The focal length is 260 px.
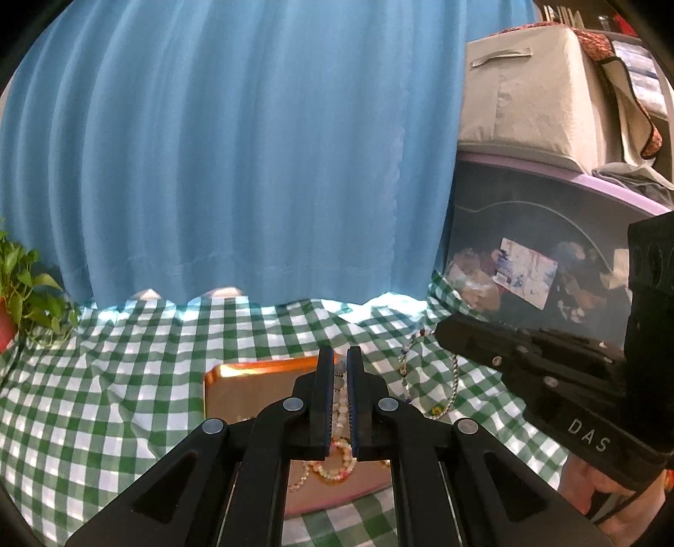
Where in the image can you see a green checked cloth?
(105, 379)

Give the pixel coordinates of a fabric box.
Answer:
(518, 93)

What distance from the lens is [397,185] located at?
0.532 meters

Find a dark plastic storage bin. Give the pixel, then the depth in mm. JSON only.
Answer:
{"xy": [527, 261], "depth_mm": 445}

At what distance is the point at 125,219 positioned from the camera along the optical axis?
40.3 centimetres

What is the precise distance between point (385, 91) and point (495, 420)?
0.633 meters

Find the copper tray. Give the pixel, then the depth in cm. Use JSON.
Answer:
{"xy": [249, 387], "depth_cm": 36.6}

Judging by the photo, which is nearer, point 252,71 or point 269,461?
point 269,461

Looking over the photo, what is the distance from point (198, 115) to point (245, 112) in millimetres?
95

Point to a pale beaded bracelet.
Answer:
[338,404]

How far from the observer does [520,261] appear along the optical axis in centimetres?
46.2

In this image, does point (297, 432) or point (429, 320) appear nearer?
point (297, 432)

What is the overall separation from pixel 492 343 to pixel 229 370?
38.8cm

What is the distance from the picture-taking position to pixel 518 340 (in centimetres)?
10.4

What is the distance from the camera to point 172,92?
30.9cm

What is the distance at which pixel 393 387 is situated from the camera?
1.334ft

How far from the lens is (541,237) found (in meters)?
0.403

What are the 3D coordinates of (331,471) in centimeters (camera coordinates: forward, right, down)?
(25.0, -0.8, 22.3)

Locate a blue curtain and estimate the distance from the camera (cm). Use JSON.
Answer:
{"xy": [253, 147], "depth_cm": 42.0}

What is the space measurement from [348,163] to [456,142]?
272 millimetres

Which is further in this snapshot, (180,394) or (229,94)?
(229,94)

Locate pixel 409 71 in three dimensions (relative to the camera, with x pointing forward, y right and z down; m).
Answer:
(0.412, 0.157, -0.472)

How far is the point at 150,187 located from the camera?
0.393 metres
